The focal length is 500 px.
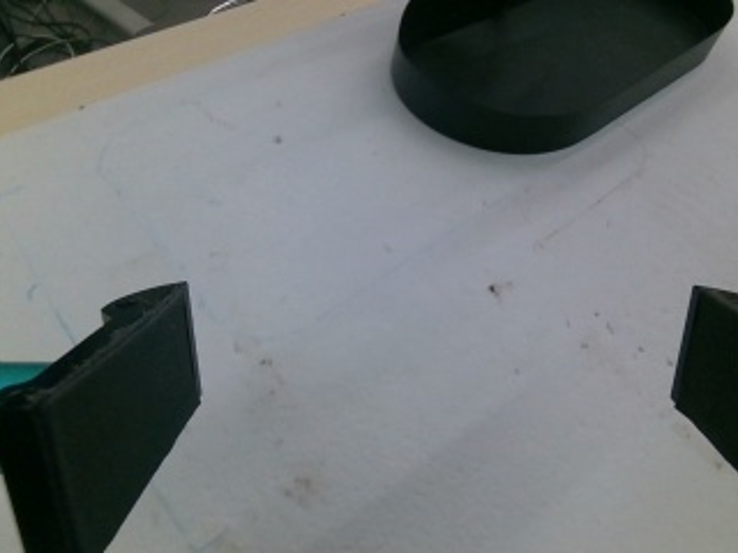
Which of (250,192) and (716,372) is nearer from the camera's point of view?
(716,372)

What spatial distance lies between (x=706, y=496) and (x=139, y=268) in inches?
10.75

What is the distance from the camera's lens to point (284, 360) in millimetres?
226

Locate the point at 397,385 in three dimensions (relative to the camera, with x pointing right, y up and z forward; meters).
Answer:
(0.013, -0.048, 0.221)

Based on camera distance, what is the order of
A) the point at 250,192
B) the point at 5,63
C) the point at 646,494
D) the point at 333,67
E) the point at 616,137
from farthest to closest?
the point at 5,63 → the point at 333,67 → the point at 616,137 → the point at 250,192 → the point at 646,494

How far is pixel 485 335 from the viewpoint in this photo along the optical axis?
0.236 metres

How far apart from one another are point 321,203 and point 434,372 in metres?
0.113

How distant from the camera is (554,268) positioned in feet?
0.854

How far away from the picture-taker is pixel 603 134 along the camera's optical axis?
0.323m

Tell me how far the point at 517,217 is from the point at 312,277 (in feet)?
0.394

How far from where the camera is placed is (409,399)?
0.713 feet

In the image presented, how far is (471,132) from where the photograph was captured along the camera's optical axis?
11.87 inches

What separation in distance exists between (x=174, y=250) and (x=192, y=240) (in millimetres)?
10

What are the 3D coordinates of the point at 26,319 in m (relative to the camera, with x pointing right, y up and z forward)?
(-0.156, -0.019, 0.232)

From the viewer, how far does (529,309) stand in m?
0.246

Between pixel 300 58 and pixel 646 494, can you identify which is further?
pixel 300 58

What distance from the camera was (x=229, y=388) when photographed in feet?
0.713

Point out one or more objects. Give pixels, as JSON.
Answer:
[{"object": "tray", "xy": [496, 109]}]
